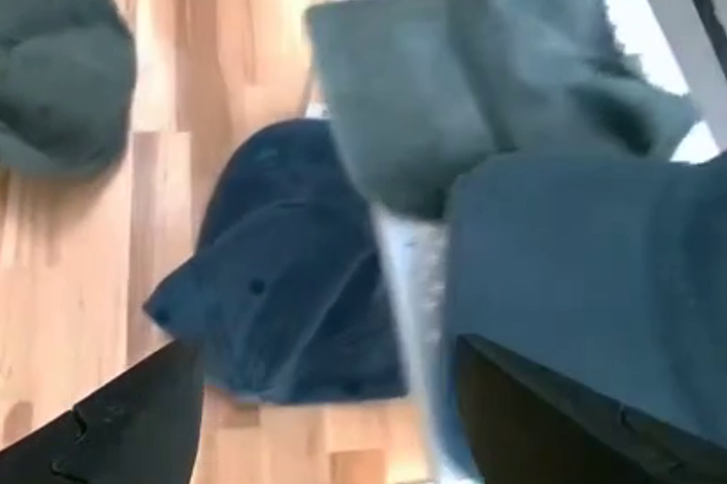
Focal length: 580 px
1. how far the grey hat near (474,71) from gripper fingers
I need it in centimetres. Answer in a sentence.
Measured at the fingertips, my distance to the grey hat near (474,71) is 21.8 centimetres.
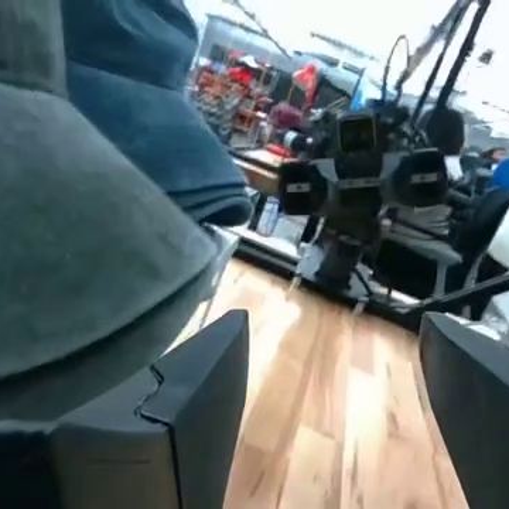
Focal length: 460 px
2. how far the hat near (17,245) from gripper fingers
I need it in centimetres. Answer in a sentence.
Measured at the fingertips, my distance to the hat near (17,245) is 7.9 centimetres.
